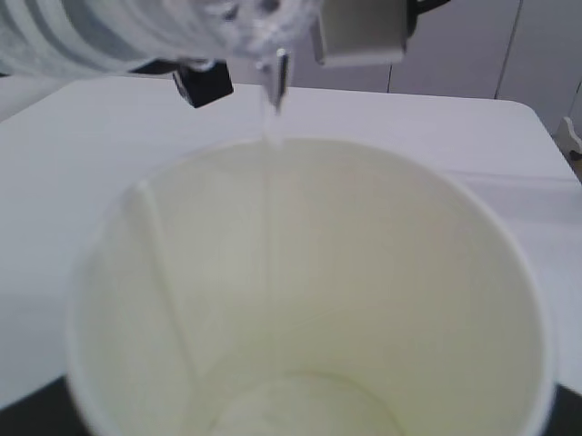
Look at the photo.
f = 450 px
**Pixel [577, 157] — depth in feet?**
approximately 5.5 feet

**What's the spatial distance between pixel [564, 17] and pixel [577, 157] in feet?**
approximately 1.8 feet

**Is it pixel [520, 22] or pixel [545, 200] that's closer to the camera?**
pixel [545, 200]

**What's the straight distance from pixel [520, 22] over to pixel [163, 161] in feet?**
approximately 4.7 feet

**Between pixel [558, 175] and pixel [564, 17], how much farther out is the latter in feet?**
approximately 3.3 feet

